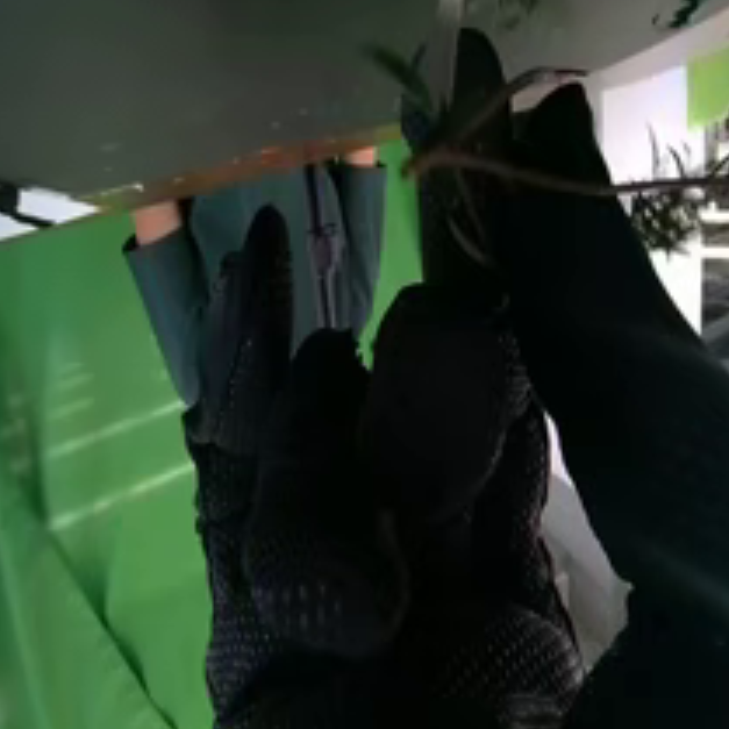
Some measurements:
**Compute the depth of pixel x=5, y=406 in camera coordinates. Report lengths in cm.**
114.2

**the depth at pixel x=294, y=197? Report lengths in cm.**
80.5

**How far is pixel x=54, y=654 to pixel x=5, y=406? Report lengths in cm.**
44.9

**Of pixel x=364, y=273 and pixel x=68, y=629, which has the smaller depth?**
pixel x=364, y=273

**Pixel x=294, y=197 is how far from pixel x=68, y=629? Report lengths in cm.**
110.0

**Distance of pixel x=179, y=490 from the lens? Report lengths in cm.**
130.6

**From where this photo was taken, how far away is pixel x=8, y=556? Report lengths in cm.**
116.6

